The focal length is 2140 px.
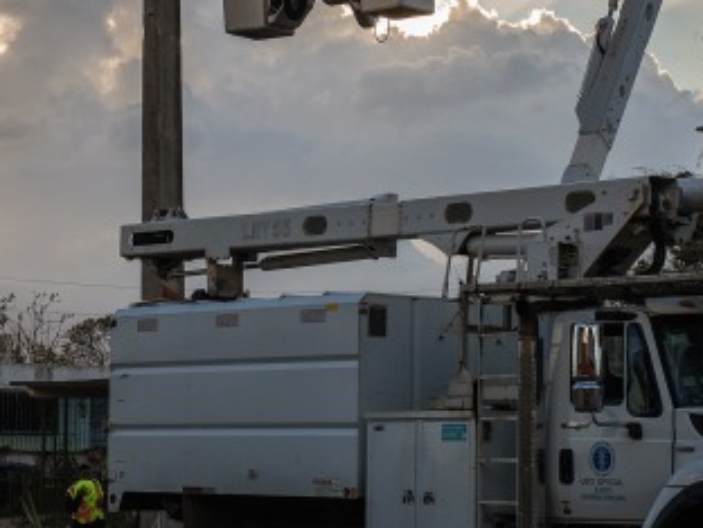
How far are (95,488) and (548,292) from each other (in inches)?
523

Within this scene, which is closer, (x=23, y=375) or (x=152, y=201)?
(x=152, y=201)

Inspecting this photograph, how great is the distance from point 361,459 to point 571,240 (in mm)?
2321

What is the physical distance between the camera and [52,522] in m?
35.9

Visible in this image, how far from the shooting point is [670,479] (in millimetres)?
14136

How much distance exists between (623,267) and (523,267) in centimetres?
71

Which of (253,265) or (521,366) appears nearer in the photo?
(521,366)

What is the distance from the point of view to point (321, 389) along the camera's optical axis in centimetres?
1640

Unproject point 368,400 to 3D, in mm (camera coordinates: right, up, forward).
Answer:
(126, -1028, 16212)

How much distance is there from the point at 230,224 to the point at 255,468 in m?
2.54

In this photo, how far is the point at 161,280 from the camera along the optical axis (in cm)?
1969

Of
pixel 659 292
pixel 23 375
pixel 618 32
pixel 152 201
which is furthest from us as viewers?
pixel 23 375

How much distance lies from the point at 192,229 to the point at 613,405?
5344mm

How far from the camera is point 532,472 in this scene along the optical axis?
14993 millimetres

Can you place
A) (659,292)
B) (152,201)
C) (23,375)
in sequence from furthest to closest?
(23,375), (152,201), (659,292)

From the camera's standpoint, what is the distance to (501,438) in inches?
605

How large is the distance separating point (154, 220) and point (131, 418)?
102 inches

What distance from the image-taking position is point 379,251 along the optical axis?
58.3 ft

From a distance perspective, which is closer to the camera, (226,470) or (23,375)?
(226,470)

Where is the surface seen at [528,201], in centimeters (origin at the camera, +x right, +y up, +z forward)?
(133, 47, 1613)

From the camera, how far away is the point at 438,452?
15.5 meters

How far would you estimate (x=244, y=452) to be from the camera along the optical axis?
1699 centimetres

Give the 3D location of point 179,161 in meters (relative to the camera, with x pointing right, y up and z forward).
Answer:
(-1.71, 1.02, 21.13)
